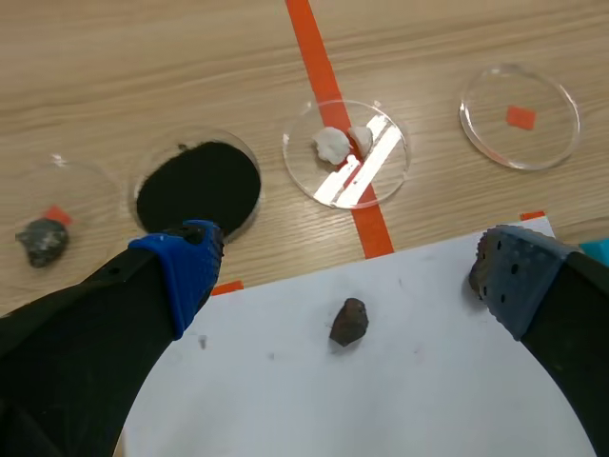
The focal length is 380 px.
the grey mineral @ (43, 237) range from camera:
21.7 centimetres.
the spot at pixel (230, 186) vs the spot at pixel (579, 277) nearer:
The spot at pixel (579, 277).
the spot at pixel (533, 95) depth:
27.9 centimetres.
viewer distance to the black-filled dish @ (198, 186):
24.1 centimetres.
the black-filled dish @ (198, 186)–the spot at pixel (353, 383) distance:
15.4 centimetres.
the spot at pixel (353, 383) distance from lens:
21.6 centimetres.
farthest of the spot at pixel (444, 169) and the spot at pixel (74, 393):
The spot at pixel (444, 169).
